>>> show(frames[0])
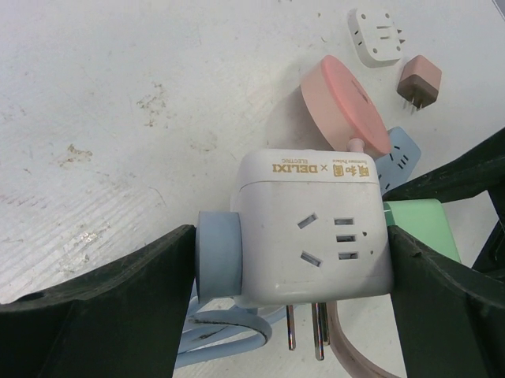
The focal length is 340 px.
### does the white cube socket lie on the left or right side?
right

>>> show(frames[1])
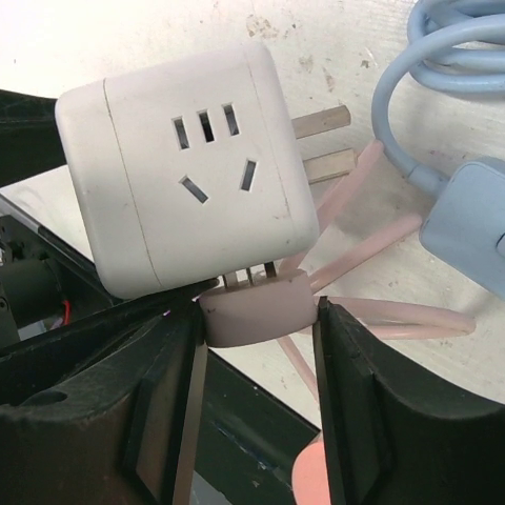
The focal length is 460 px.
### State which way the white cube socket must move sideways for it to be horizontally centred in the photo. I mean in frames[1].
right

